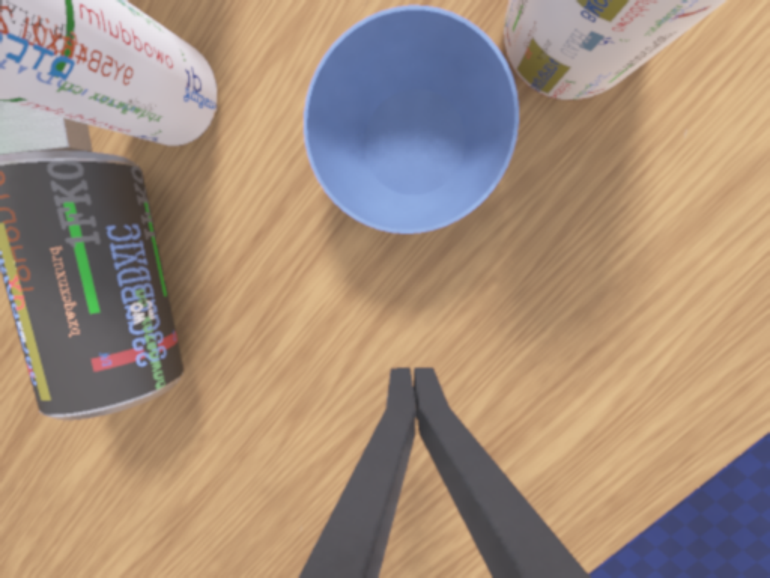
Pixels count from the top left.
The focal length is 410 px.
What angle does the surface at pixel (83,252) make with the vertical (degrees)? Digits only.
47
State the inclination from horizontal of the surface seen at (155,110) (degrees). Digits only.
90
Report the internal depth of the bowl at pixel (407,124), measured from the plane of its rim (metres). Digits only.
0.042
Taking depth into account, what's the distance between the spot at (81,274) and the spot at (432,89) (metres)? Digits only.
0.185
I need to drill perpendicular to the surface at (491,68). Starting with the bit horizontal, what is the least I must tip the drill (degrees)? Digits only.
9
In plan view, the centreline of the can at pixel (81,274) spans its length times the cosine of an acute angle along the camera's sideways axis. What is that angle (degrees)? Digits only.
83
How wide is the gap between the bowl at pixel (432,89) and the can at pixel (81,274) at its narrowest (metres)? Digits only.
0.095
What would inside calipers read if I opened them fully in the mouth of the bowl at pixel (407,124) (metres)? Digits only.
0.085
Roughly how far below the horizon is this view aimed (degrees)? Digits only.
77
